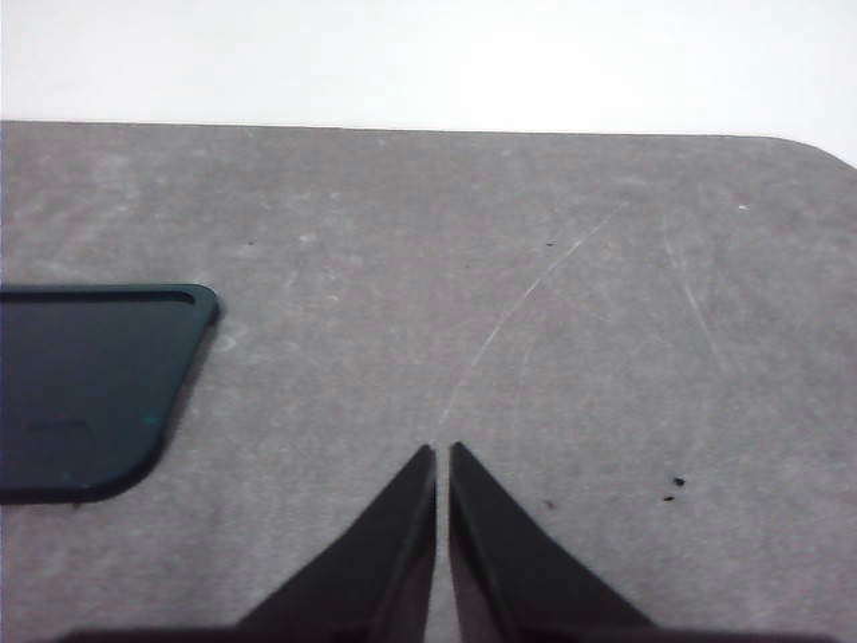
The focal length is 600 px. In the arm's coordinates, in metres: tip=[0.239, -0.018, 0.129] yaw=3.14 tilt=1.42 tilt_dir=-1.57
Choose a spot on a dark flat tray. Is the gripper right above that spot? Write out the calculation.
Dark flat tray: pixel (81, 387)
Going straight down, the gripper lands: below the image
Offset right in the image ≈ -0.180 m
Offset up in the image ≈ 0.153 m
Image right, in the arm's axes = (cos(yaw), sin(yaw)) = (cos(3.14), sin(3.14)) = (-1.000, 0.002)
Image up, in the arm's axes = (-sin(yaw), cos(yaw)) = (-0.002, -1.000)
Move = offset right * image right + offset up * image up = -0.180 * (-1.000, 0.002) + 0.153 * (-0.002, -1.000) = (0.180, -0.153) m
Target = tip + move = (0.239, -0.018) + (0.180, -0.153) = (0.419, -0.171) m
Length of the move = sqrt(0.180^2 + (-0.153)^2) = 0.236 m
Lined up (within 0.02 m)? 0.236 >= 0.02, so no
